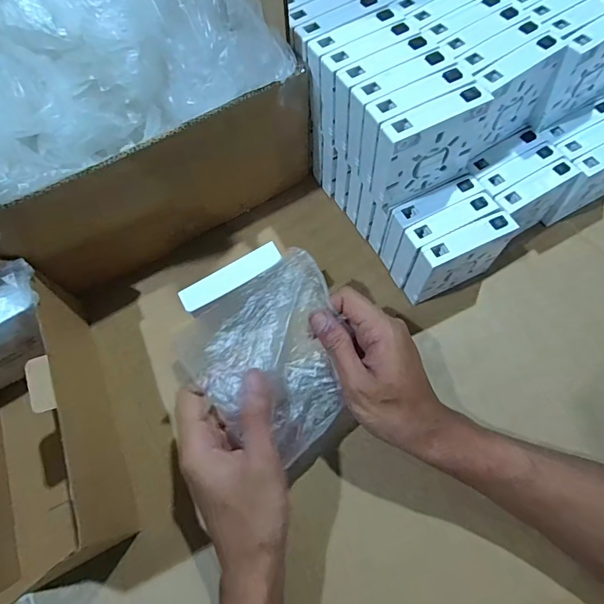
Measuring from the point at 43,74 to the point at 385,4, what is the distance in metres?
0.297

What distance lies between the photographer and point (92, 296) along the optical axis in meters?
0.415

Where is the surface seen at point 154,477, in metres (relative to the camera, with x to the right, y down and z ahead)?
(-0.124, 0.142, 0.382)

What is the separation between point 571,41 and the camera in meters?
0.306

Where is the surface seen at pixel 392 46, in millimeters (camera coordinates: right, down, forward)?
(72, -204, 311)

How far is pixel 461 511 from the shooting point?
35.5cm

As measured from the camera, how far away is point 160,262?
437mm

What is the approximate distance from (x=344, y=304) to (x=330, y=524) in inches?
6.84

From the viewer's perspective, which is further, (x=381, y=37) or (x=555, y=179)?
(x=555, y=179)

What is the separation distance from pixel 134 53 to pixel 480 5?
301 millimetres

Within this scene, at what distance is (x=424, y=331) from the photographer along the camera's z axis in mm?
411

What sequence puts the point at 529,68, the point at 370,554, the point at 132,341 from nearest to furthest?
the point at 529,68 < the point at 370,554 < the point at 132,341

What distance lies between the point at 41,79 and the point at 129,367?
26.3 centimetres

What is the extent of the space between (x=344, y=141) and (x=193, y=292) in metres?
0.184

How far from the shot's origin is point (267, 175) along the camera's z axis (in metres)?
0.422

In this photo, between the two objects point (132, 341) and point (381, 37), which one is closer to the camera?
point (381, 37)

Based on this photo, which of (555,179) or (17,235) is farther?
(555,179)

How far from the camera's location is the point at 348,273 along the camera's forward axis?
430mm

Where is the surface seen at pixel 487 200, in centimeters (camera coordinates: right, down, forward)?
(16.1, -9.1, 35.9)

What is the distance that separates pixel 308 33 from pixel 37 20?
0.228m

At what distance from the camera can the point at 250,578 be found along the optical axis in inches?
11.21

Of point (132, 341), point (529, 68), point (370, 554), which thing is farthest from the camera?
point (132, 341)

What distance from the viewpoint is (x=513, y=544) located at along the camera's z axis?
34.4cm
